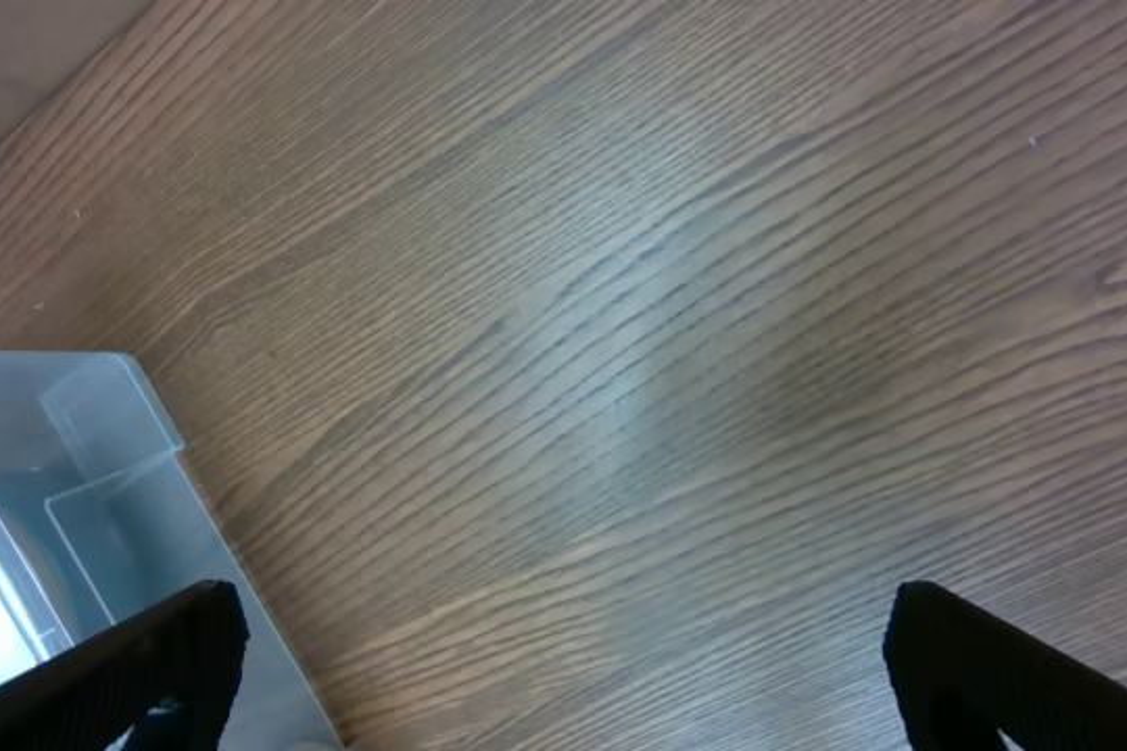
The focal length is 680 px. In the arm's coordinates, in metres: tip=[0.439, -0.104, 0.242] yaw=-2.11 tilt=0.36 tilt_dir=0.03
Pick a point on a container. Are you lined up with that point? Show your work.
Container: at (40, 439)
Spot straight below the gripper: (658, 384)
Gap right in the image: about -0.319 m
Gap up in the image: about -0.035 m
Image right, in the arm's axes = (cos(yaw), sin(yaw)) = (cos(-2.11), sin(-2.11)) = (-0.513, -0.858)
Image up, in the arm's axes = (-sin(yaw), cos(yaw)) = (0.858, -0.513)
Move = gap right * image right + gap up * image up = -0.319 * (-0.513, -0.858) + (-0.035) * (0.858, -0.513) = (0.134, 0.292) m
New position = tip + move = (0.439, -0.104) + (0.134, 0.292) = (0.573, 0.188) m
Distance to move = sqrt(0.134^2 + 0.292^2) = 0.321 m
Lined up (within 0.02 m)? 0.321 >= 0.02, so no
